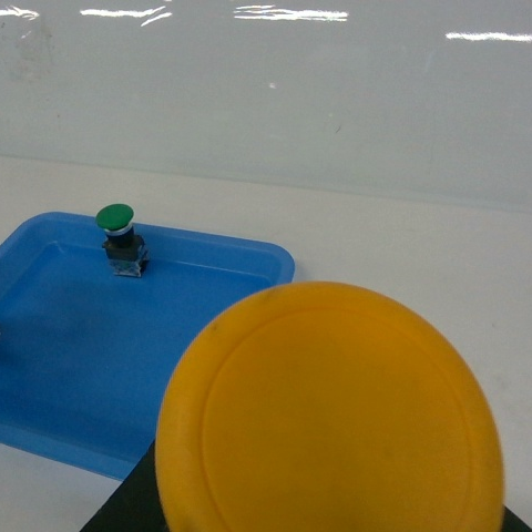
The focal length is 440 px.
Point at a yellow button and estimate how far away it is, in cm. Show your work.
Pixel: (321, 410)
Endpoints: (162, 407), (488, 407)
Apparent span = 488 - 162 = 326 px
Actual span: about 5.0 cm
Distance = focal length * actual span / apparent span = 440 * 5.0 / 326 = 6.7 cm
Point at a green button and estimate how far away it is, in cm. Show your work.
Pixel: (115, 216)
Endpoints: (96, 217), (132, 217)
Apparent span = 132 - 96 = 36 px
Actual span: about 3.6 cm
Distance = focal length * actual span / apparent span = 440 * 3.6 / 36 = 44.0 cm
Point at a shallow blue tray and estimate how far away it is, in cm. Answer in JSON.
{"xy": [69, 387], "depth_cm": 39.3}
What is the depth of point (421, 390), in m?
0.067
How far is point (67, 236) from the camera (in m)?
0.527
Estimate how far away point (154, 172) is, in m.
0.652
